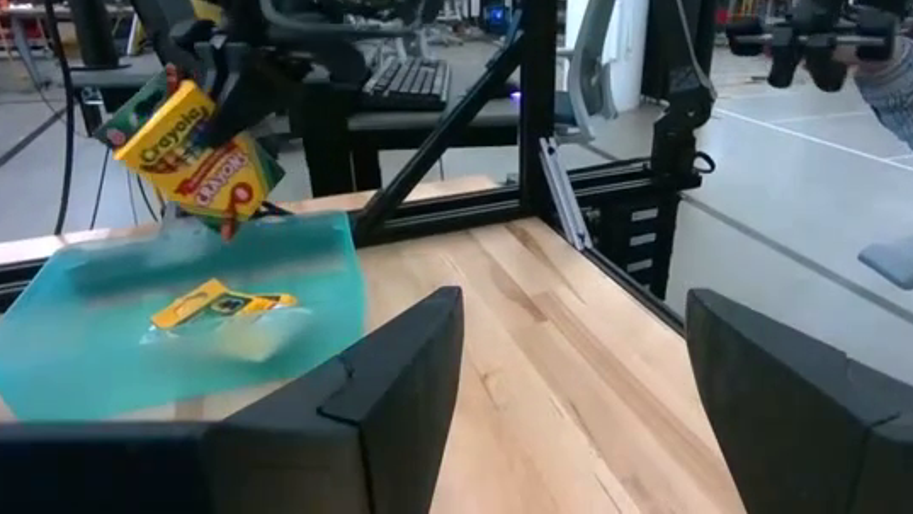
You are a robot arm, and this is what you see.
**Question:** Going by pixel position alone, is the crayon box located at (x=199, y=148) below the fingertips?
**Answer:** no

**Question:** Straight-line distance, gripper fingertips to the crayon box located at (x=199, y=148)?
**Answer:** 40cm

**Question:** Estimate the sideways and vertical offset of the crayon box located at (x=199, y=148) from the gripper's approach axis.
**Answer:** left: 26cm; down: 4cm

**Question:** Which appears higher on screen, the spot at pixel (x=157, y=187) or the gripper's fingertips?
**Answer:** the spot at pixel (x=157, y=187)

